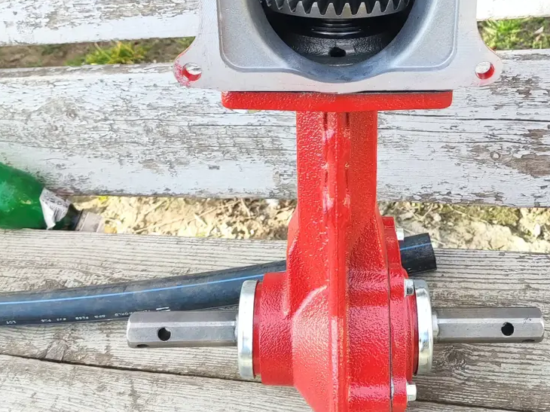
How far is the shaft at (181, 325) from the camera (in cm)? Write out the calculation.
Opposite edges: (126, 330), (235, 328)
True size ≈ 8.1 cm
Size in the image = sqrt((235 - 126)^2 + (330 - 328)^2) = 109 px
Focal length ≈ 760 px
Distance from the camera = focal length * true size / size in the image = 760 * 8.1 / 109 = 56.5 cm
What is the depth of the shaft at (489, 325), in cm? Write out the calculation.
Opposite edges: (435, 325), (544, 325)
True size ≈ 8.1 cm
Size in the image = 544 - 435 = 109 px
Distance from the camera = focal length * true size / size in the image = 760 * 8.1 / 109 = 56.5 cm
